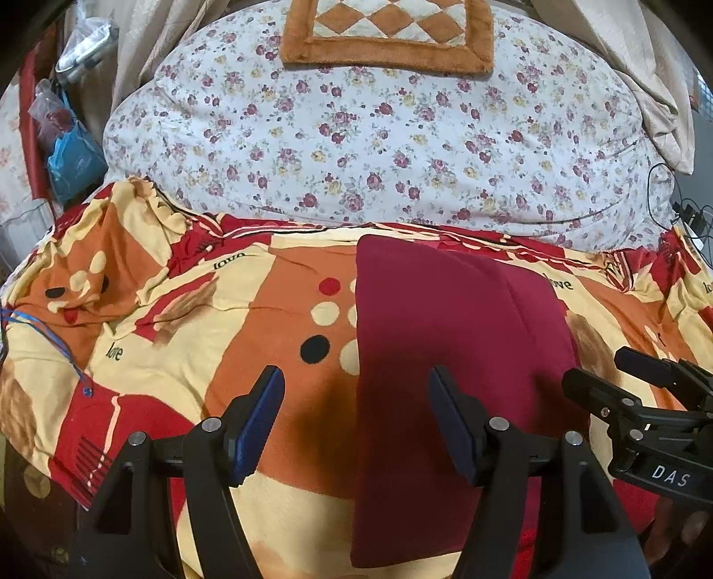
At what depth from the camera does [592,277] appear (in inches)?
14.16

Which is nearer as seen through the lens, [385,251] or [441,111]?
[385,251]

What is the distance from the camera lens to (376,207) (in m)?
0.44

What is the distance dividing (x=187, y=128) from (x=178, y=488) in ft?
2.07

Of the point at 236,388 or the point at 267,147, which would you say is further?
the point at 267,147

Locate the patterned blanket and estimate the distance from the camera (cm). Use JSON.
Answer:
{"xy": [250, 321], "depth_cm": 27.8}

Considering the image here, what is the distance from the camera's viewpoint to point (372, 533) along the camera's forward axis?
109mm

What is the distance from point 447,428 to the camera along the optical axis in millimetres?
86

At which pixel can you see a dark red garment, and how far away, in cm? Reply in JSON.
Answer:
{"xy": [450, 356], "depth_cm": 17.0}

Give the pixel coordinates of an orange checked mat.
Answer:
(387, 35)

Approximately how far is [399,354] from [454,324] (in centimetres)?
4.7

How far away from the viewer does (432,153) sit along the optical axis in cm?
40.8

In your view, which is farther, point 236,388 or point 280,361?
point 280,361

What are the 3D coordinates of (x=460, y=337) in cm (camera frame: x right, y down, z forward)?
(7.2, 2.7, 17.9)

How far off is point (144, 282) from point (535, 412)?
514mm

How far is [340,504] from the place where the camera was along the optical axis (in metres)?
0.15

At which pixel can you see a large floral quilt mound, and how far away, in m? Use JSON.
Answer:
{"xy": [379, 142], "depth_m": 0.412}

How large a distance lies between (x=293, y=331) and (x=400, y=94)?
0.44 m

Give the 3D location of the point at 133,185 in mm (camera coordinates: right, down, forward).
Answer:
(-469, -238, 395)

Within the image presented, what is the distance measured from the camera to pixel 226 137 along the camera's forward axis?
429 mm

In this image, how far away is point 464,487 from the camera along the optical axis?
11.2 cm
